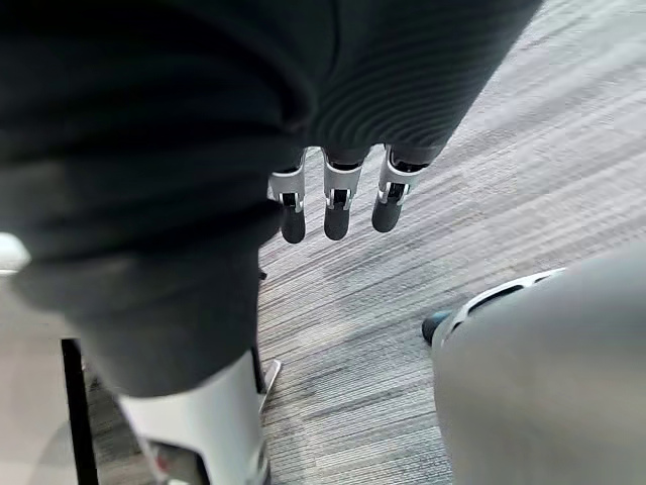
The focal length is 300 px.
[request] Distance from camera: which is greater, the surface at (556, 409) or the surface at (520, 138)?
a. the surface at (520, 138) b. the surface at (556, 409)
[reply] a. the surface at (520, 138)
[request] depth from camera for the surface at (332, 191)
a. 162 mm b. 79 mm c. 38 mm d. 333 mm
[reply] a. 162 mm
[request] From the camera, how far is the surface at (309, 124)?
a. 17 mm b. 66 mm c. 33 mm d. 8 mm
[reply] b. 66 mm
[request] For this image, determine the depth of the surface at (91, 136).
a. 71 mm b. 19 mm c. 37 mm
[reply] c. 37 mm
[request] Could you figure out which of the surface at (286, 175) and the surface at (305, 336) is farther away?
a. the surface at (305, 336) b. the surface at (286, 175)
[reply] a. the surface at (305, 336)
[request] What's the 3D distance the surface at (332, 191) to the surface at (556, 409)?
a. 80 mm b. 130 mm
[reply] b. 130 mm
